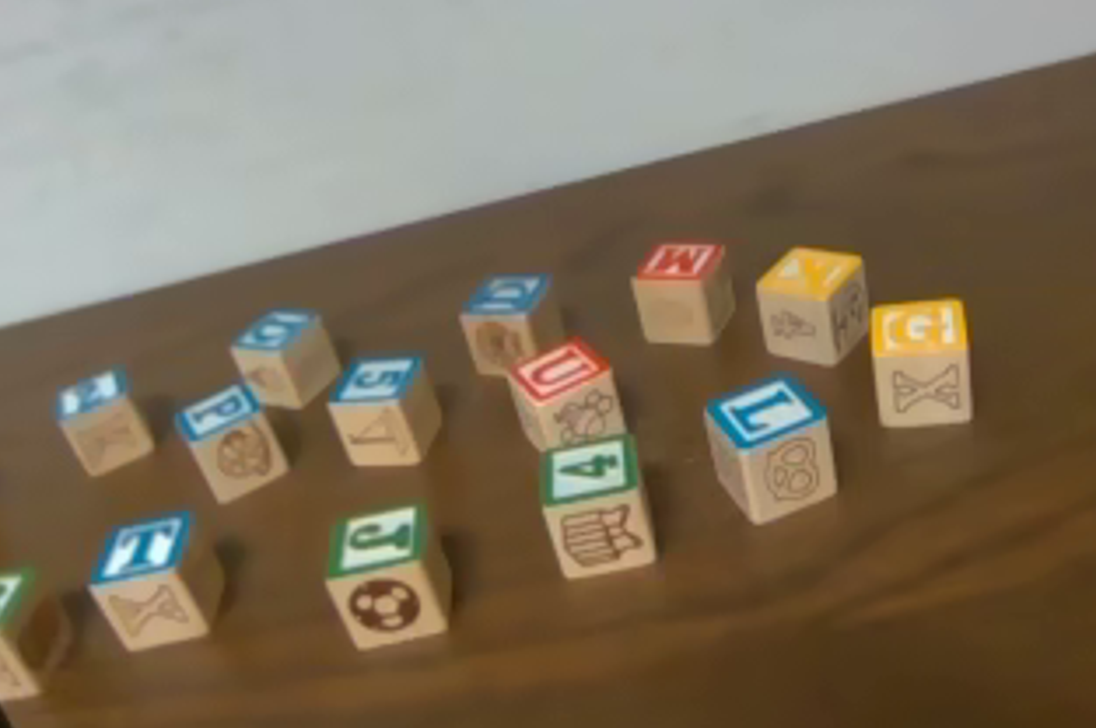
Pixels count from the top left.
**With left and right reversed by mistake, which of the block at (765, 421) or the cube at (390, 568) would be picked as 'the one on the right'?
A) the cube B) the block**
A) the cube

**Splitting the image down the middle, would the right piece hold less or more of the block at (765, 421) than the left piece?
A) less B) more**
B) more

